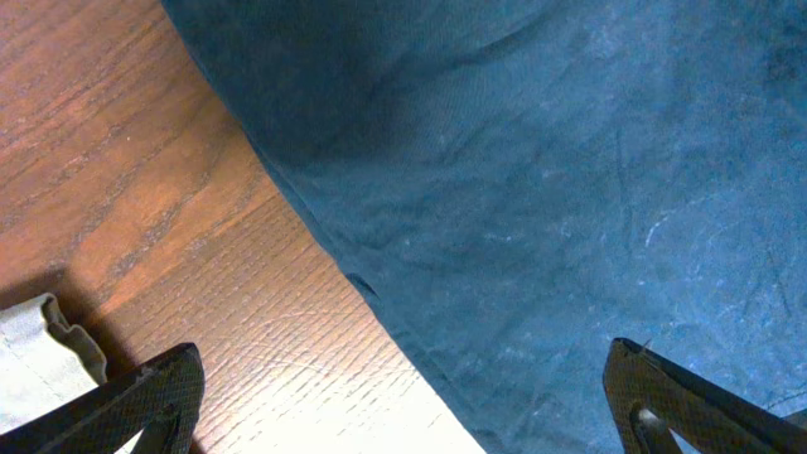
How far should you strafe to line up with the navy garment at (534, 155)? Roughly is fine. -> Roughly 0.07 m to the right for the navy garment at (534, 155).
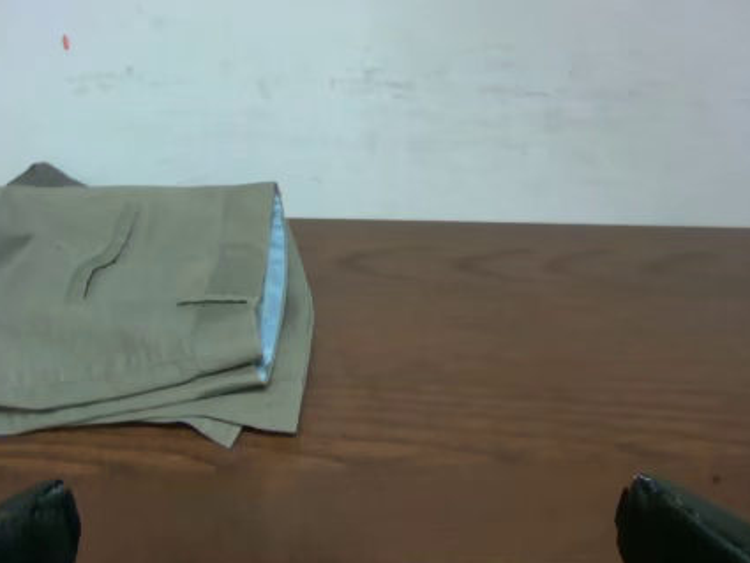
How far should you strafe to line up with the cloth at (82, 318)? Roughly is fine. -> Roughly 0.16 m to the left for the cloth at (82, 318).
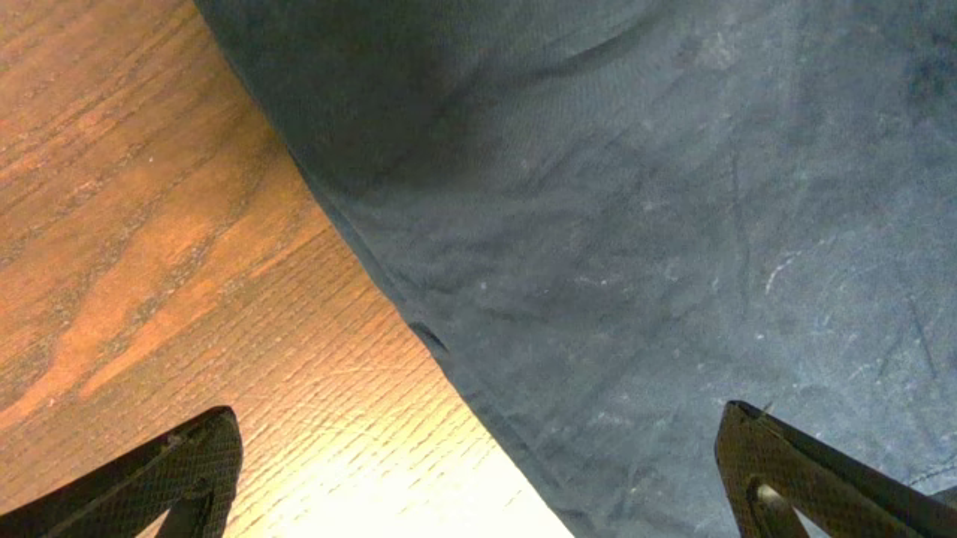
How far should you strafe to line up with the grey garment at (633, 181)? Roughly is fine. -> Roughly 0.07 m to the right for the grey garment at (633, 181).
